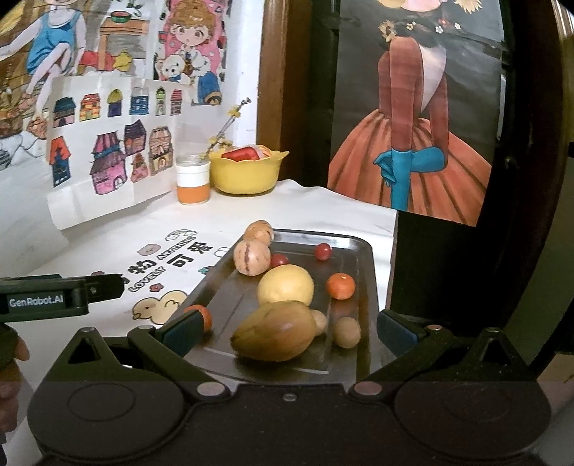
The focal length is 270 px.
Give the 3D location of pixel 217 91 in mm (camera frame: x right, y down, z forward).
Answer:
(-199, -428, 631)

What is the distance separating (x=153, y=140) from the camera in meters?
0.483

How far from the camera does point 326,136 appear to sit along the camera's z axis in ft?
2.953

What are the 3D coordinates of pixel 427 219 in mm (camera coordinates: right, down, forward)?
(508, -102, 903)

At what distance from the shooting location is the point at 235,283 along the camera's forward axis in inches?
13.16

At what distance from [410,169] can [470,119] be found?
11.89 inches

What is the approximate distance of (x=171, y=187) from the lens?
1.906 feet

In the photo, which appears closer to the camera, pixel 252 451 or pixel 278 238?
pixel 252 451

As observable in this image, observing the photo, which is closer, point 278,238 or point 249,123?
point 278,238

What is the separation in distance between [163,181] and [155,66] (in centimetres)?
26.7

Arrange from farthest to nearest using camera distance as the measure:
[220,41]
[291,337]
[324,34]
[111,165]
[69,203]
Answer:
[324,34], [220,41], [111,165], [69,203], [291,337]

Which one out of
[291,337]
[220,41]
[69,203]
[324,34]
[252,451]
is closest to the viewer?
[252,451]

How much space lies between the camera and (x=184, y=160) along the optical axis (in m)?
0.561

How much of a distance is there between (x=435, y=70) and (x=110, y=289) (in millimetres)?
1015

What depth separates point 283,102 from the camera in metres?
0.701

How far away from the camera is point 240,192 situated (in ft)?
2.100

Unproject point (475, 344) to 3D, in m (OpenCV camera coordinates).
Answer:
(0.059, 0.031, 0.067)

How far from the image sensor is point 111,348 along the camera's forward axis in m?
0.068

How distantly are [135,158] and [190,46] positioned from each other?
0.315 m

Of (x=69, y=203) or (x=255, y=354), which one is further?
(x=69, y=203)

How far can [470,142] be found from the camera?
0.726m

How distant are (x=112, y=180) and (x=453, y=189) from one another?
39.61 inches

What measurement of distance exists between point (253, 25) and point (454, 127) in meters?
0.732
